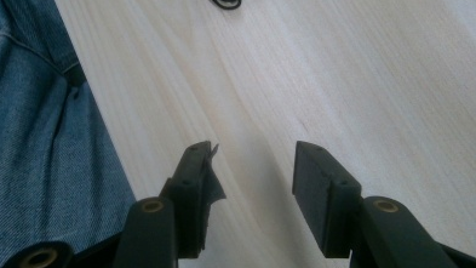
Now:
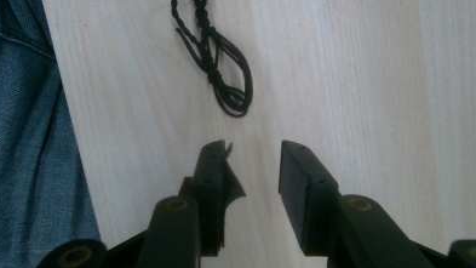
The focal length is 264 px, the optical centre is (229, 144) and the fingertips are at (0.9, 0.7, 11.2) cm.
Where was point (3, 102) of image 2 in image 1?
[15, 94]
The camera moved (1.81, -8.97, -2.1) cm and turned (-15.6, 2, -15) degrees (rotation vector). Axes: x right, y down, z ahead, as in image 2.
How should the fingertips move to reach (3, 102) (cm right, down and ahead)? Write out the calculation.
Match in image 1: (15, 94)
Lens distortion: small
Corrected for the turn = (15, 94) rotated by (15.6, -2, 15) degrees = (3, -56)
Shift in y = -56 - 102 = -158 px
Pixels from centre = -56 - 144 = -200 px
Depth = (focal length * move down - pixels from centre * move ahead) / shift = (264 * (-8.97) - (-200) * (-2.1)) / (-158) = (-2368.08 - 420) / (-158) = -2788.08 / (-158) = 17.6 cm
Right of the camera: about -15.3 cm
Down from the camera: about -2.8 cm
From the fingertips = (right, down, depth) - fingertips = (-15.3, -2.8, 17.6) - (0.9, 0.7, 11.2) = (-16.2, -3.5, 6.4) cm
Between the fingers? no
